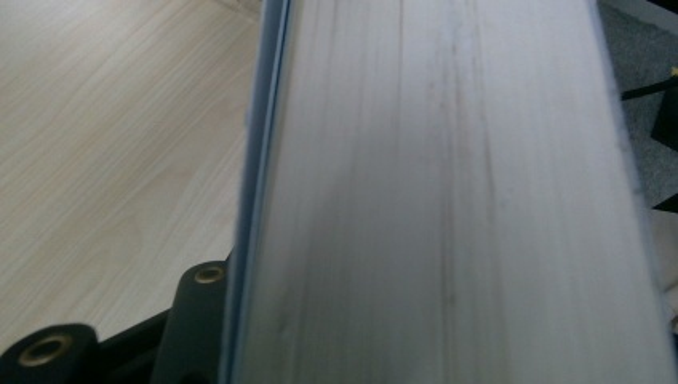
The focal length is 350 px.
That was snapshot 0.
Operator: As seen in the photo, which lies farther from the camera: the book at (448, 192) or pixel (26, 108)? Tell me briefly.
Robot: Probably pixel (26, 108).
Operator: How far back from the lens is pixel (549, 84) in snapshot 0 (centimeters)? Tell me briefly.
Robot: Around 6.7 centimeters.
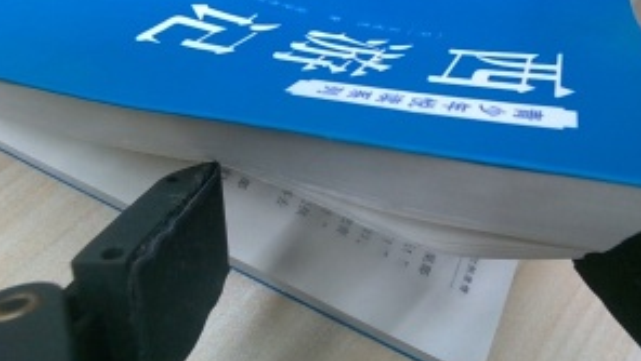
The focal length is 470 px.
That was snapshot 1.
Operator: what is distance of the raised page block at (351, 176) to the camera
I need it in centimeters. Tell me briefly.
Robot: 7.6 centimeters, roughly.
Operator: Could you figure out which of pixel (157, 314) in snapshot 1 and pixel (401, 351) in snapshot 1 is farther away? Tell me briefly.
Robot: Pixel (401, 351) in snapshot 1.
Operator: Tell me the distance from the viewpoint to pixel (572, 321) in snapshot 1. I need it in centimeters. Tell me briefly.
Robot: 14.9 centimeters.
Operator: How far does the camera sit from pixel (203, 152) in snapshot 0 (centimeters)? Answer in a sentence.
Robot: It's roughly 29.1 centimeters from the lens.
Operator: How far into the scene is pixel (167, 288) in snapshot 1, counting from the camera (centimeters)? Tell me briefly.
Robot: 7.2 centimeters, roughly.
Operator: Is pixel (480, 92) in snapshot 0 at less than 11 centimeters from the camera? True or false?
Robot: true
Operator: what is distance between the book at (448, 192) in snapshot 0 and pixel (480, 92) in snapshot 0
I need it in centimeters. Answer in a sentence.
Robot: The distance is about 2.2 centimeters.
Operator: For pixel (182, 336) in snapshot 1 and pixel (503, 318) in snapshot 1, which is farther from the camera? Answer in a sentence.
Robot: That's pixel (503, 318) in snapshot 1.
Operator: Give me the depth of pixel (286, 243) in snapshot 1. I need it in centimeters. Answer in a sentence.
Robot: Pixel (286, 243) in snapshot 1 sits about 15.5 centimeters away.
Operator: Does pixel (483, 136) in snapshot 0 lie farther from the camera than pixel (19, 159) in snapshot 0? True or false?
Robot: false
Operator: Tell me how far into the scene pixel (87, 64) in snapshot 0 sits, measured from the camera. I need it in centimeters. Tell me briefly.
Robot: About 30.6 centimeters from the camera.
